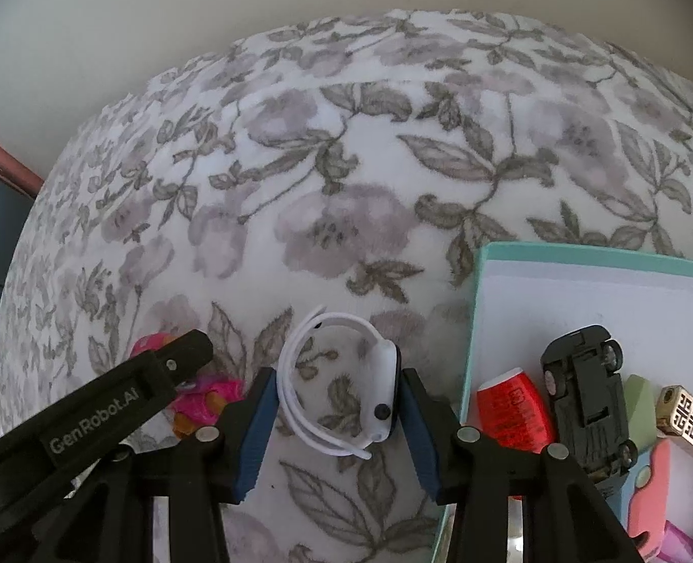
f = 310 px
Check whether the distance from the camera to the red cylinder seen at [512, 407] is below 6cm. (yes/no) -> No
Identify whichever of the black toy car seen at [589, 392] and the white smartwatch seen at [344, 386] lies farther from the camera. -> white smartwatch
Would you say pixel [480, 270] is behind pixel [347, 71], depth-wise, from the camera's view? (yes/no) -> No
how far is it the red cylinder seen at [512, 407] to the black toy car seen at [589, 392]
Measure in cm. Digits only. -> 3.2
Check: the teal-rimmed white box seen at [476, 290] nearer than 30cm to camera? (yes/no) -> Yes
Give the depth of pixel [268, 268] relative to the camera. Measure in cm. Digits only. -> 17.2
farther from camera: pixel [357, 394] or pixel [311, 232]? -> pixel [311, 232]
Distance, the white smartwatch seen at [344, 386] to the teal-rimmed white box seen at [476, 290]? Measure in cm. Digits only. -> 7.4
